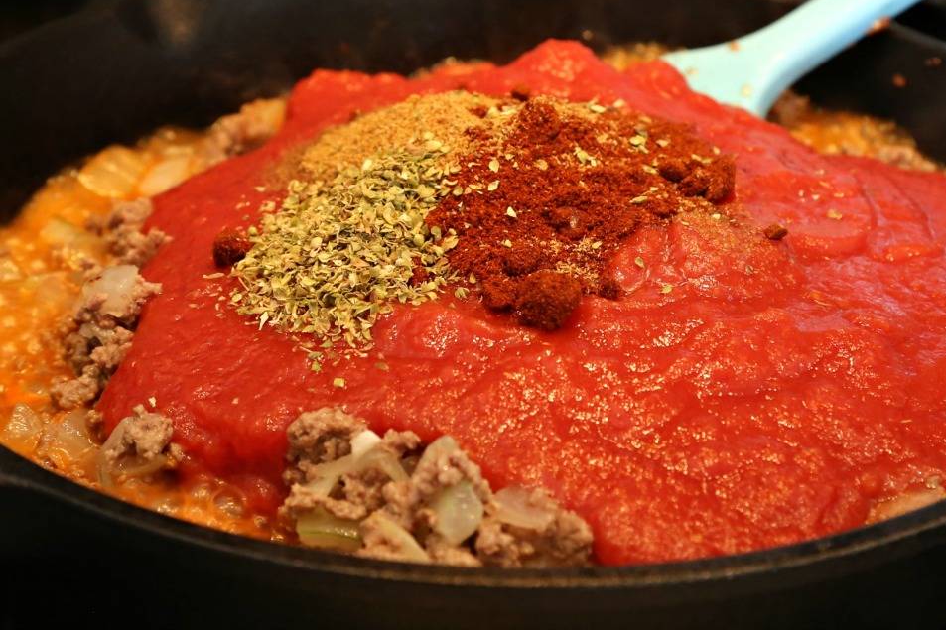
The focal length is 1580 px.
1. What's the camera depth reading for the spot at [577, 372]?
33.8 cm
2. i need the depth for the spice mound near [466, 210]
36.8 cm
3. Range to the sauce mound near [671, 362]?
34.2 cm
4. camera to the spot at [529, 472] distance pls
32.3 cm
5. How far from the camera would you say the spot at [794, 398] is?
33.9 cm
